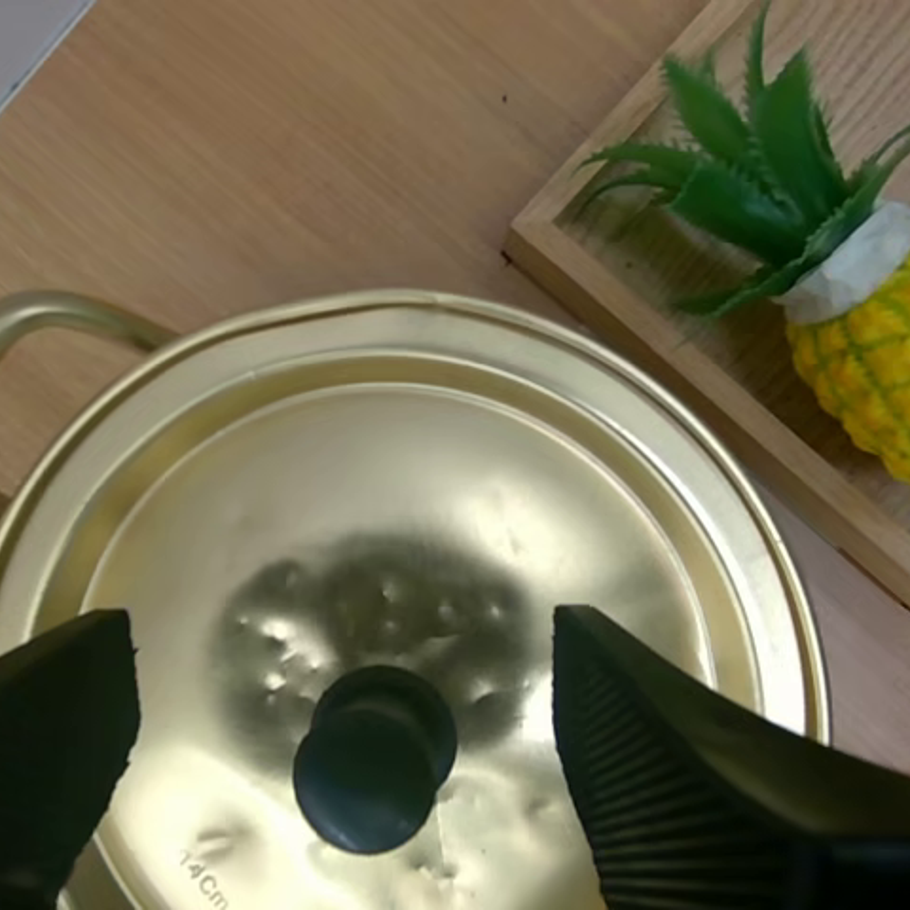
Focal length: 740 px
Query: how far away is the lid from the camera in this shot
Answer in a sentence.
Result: It's roughly 147 millimetres from the lens.
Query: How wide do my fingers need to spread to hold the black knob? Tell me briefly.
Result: 22 millimetres wide.
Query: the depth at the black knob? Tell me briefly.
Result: Maybe 117 millimetres.
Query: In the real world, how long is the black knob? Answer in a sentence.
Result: It's about 32 millimetres long.
